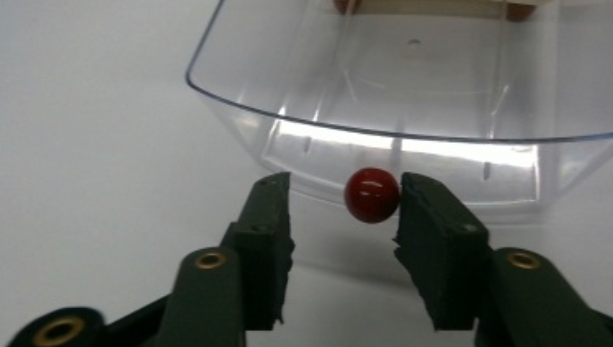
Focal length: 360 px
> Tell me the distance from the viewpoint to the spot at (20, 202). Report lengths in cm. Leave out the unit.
19
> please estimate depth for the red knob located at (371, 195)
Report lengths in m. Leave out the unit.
0.09
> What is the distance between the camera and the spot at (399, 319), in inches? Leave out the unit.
5
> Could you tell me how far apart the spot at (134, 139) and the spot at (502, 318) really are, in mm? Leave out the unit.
195
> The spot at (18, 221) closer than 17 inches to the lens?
Yes
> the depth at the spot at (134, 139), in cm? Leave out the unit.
20
